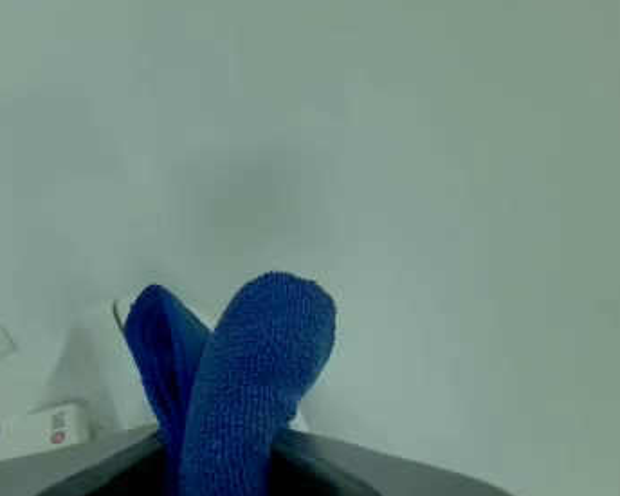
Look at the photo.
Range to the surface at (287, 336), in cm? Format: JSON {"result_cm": 9.4}
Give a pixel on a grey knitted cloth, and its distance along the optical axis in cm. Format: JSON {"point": null, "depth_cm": null}
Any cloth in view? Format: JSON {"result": true}
